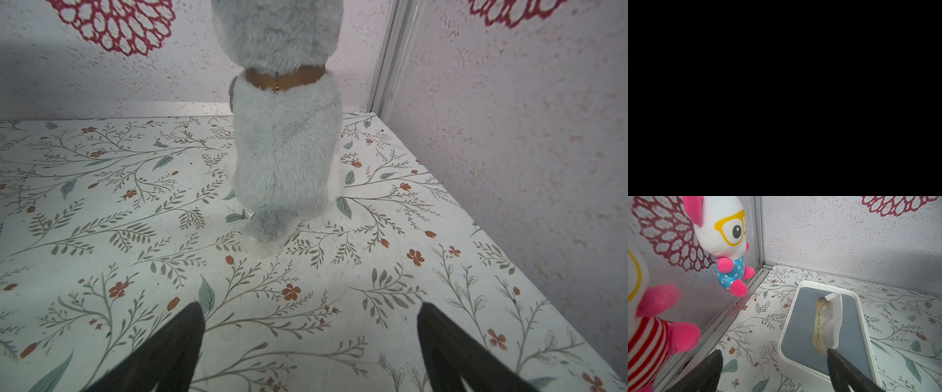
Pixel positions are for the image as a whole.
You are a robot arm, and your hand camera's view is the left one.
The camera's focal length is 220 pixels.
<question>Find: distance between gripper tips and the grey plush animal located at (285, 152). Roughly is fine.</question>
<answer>5in</answer>
